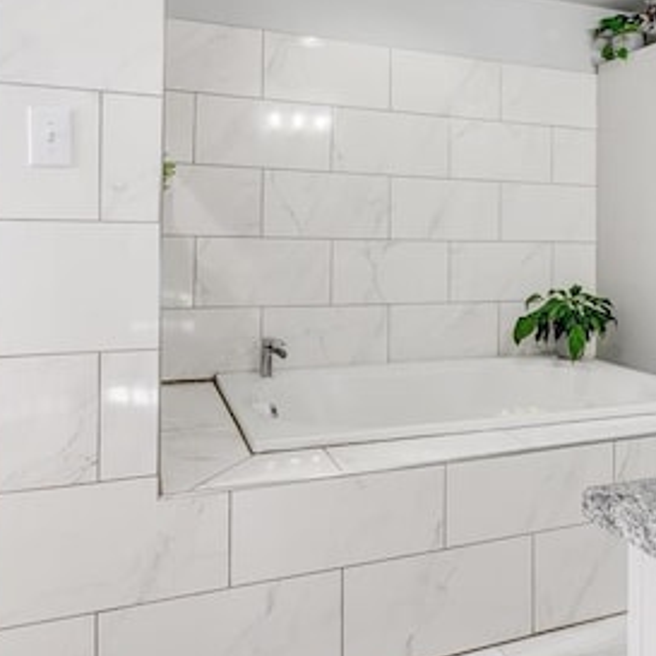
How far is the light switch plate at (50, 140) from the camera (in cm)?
144.5
